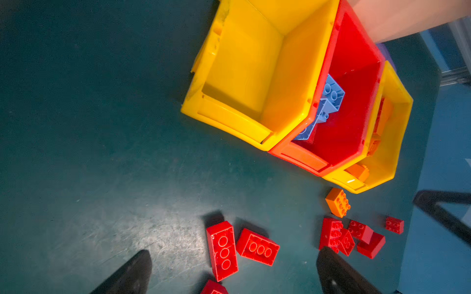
The way the red lego seen at (x=219, y=233) must go, vertically in the frame, to land at the yellow bin seen at (x=259, y=61) is up.
In the photo, the orange brick seen at (x=337, y=201) appears, relative to the yellow bin seen at (x=259, y=61), more to the right.
Increasing the gripper's distance from the red lego seen at (x=219, y=233) requires a lateral move to the right.
